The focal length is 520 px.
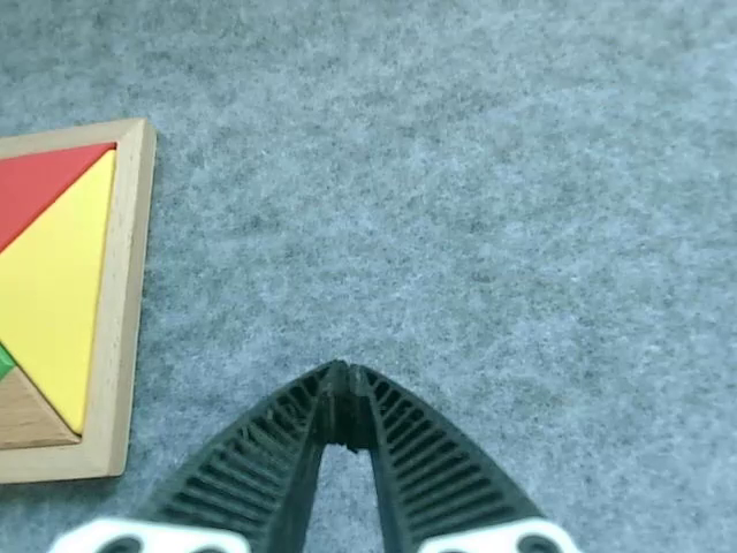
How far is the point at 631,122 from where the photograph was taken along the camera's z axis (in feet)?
0.551

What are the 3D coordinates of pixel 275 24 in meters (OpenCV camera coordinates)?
(-0.041, -0.097, 0.201)

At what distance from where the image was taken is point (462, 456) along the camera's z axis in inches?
3.70

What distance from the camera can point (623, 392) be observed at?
14.3cm

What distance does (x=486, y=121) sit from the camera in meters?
0.175

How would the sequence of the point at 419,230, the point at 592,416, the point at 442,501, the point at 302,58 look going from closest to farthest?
the point at 442,501
the point at 592,416
the point at 419,230
the point at 302,58

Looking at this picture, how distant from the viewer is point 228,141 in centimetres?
18.7

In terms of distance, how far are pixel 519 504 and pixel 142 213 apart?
5.91 inches

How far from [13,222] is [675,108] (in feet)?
0.729

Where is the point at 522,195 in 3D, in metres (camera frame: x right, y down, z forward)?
(0.044, -0.026, 0.165)

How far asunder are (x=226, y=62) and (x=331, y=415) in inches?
5.80

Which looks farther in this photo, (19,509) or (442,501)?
(19,509)

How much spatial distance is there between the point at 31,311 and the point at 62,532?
6.7 cm

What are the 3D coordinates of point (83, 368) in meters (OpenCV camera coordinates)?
(-0.090, 0.027, 0.157)

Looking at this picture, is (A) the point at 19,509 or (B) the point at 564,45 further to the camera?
(B) the point at 564,45

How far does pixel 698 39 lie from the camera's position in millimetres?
174

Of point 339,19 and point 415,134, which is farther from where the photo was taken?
point 339,19

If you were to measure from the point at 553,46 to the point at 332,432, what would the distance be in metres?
0.150

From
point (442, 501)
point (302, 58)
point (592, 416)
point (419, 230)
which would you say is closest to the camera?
point (442, 501)

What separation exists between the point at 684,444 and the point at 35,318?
193 mm

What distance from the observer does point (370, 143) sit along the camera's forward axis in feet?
0.587

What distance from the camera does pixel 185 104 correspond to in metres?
0.195

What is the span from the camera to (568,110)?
173 mm
